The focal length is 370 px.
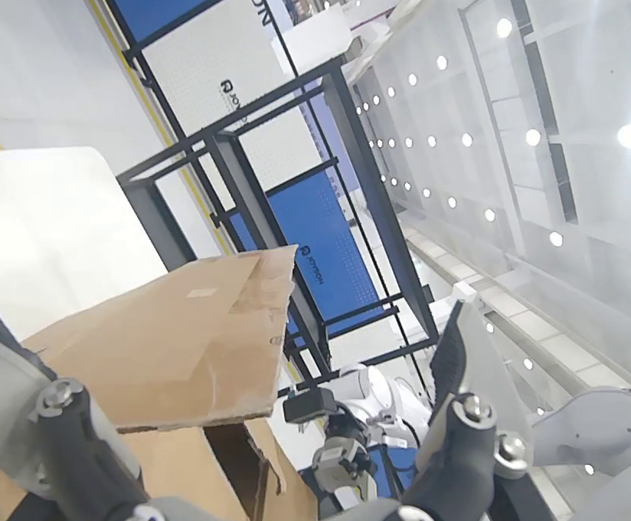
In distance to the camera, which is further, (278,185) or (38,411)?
(278,185)

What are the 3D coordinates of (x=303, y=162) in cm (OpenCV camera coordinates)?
(-9.8, -77.9, 300.3)

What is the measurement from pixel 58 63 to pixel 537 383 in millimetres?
6029

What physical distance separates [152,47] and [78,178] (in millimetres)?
2760

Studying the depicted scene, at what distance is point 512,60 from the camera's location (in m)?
4.731

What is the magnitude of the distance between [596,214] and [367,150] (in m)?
4.957

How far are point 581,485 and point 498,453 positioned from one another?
5.113 meters

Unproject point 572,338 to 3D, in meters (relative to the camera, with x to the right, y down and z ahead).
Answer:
(3.360, 1.014, 4.960)

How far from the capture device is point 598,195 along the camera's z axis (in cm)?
455.6

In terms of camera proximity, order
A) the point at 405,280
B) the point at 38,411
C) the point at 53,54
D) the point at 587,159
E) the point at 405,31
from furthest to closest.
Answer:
the point at 405,31, the point at 587,159, the point at 53,54, the point at 405,280, the point at 38,411

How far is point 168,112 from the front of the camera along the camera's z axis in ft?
9.339

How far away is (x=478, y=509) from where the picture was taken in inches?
2.47

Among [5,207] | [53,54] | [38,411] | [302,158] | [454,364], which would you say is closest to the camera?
[38,411]

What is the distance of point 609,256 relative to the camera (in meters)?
4.638

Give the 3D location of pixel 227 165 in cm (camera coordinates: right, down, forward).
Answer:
(-22.4, -24.0, 93.0)

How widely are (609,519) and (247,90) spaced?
9.878ft

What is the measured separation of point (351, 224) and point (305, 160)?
0.715 m

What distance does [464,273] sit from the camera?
6063 millimetres

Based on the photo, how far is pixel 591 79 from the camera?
13.453 ft

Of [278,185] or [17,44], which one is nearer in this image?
[17,44]

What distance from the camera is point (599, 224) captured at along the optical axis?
15.332 feet

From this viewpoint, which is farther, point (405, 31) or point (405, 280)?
point (405, 31)

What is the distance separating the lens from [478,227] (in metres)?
6.173
